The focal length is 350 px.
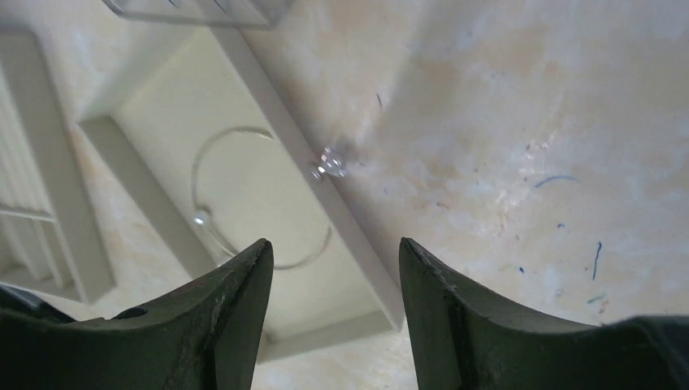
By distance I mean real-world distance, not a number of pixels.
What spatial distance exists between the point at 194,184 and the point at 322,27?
14.7cm

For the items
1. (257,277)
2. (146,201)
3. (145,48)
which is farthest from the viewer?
(146,201)

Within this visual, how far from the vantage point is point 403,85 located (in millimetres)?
192

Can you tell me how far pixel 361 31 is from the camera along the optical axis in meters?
0.19

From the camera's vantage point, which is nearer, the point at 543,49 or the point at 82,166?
the point at 543,49

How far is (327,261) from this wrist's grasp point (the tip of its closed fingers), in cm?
10.4

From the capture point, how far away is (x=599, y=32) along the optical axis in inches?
6.20

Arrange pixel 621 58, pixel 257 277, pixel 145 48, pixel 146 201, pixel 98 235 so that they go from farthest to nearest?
pixel 98 235, pixel 146 201, pixel 145 48, pixel 621 58, pixel 257 277

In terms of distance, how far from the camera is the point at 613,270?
0.640ft

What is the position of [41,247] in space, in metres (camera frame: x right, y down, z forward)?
(-0.288, 0.048, 0.330)

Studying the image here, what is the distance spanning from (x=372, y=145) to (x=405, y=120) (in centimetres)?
2.5

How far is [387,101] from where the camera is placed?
19.8 cm

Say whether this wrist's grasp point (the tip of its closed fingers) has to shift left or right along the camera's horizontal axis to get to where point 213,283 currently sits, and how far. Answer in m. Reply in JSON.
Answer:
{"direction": "left", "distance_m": 0.031}

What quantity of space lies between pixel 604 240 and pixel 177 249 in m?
0.28

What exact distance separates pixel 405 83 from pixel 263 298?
133 mm

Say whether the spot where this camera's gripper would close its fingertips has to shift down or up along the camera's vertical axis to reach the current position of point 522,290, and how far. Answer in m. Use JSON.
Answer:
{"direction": "down", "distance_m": 0.037}

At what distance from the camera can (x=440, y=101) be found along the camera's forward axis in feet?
0.62

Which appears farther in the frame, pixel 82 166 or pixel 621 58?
pixel 82 166

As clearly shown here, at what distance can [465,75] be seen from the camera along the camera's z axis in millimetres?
181

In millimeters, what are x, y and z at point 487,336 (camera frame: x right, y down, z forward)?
(25, 25, 62)

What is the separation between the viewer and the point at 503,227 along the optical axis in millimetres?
205

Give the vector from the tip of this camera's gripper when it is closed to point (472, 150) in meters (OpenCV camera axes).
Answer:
(0.074, -0.046, 0.045)

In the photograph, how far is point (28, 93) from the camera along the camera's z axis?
25.4 cm

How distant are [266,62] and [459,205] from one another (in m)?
0.14

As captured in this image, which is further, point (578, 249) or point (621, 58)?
point (578, 249)

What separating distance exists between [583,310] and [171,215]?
11.39 inches

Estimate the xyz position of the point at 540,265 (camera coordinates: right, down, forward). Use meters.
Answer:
(0.116, 0.040, 0.207)
